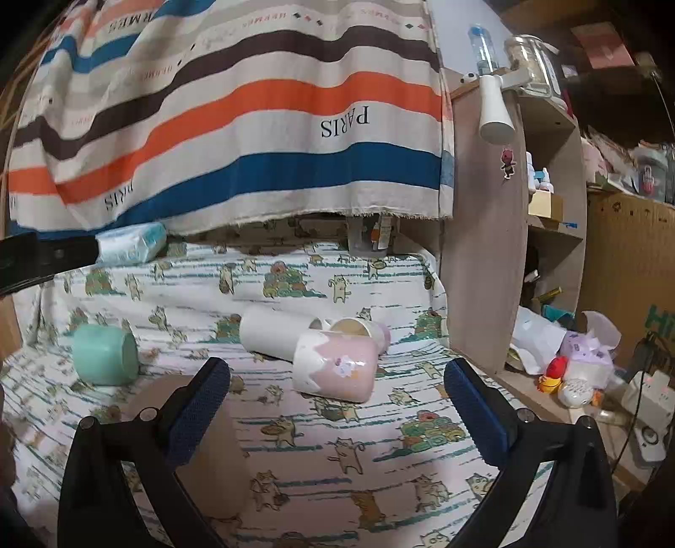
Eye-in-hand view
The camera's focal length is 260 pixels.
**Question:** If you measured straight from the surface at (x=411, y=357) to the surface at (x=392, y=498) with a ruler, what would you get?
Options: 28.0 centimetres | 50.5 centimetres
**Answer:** 28.0 centimetres

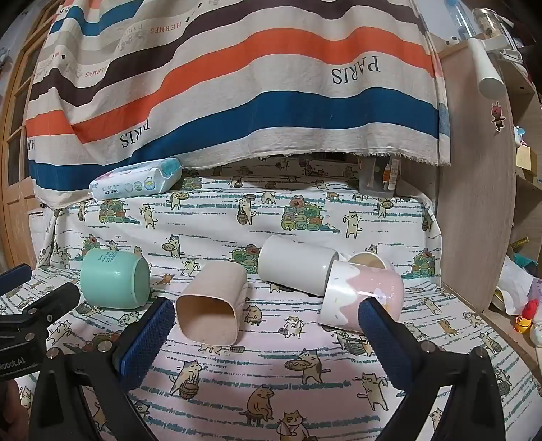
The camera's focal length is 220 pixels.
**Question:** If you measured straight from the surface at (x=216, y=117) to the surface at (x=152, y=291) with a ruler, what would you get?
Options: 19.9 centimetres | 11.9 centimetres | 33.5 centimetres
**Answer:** 33.5 centimetres

